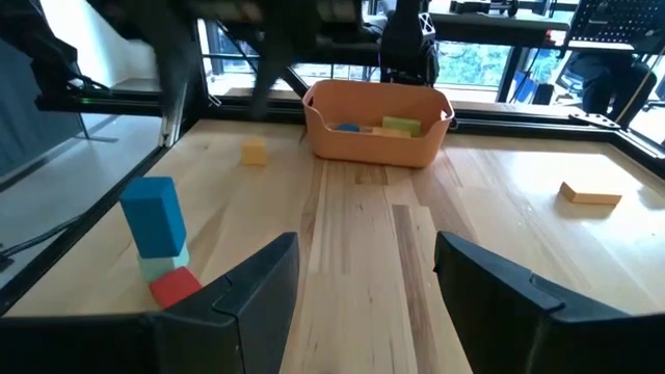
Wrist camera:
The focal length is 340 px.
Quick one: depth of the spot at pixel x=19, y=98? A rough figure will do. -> 188 cm
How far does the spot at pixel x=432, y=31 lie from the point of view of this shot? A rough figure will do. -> 53 cm
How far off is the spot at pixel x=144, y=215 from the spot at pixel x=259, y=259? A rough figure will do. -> 21 cm
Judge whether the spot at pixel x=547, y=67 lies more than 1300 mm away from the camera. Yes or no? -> yes
